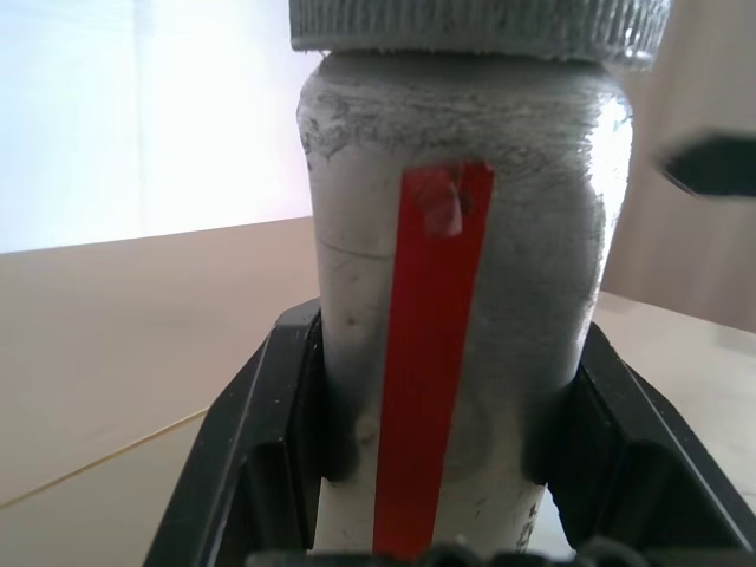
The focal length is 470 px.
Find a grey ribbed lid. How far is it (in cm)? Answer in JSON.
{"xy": [575, 18], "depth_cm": 5.2}
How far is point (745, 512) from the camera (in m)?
0.056
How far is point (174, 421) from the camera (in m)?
0.274
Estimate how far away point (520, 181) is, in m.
0.055
